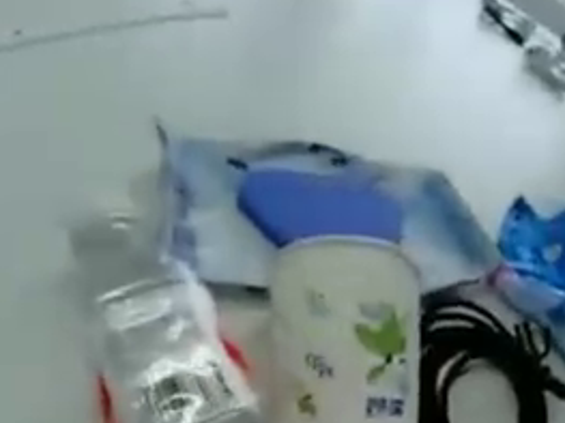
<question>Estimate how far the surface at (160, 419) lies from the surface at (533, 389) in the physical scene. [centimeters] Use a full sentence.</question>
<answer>The straight-line distance between the surface at (533, 389) and the surface at (160, 419) is 21.8 cm.</answer>
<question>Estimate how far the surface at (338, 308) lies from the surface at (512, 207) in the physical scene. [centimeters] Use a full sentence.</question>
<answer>The straight-line distance between the surface at (512, 207) and the surface at (338, 308) is 26.8 cm.</answer>
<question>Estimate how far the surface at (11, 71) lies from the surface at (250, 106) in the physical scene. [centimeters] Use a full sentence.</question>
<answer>The straight-line distance between the surface at (250, 106) and the surface at (11, 71) is 19.6 cm.</answer>
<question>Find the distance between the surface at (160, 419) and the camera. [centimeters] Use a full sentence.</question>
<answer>Seen from the camera, the surface at (160, 419) lies at a depth of 12.2 cm.</answer>
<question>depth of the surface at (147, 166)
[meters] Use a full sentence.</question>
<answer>In this image, the depth of the surface at (147, 166) is roughly 0.272 m.</answer>
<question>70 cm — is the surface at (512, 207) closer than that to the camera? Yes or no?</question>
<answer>Yes.</answer>
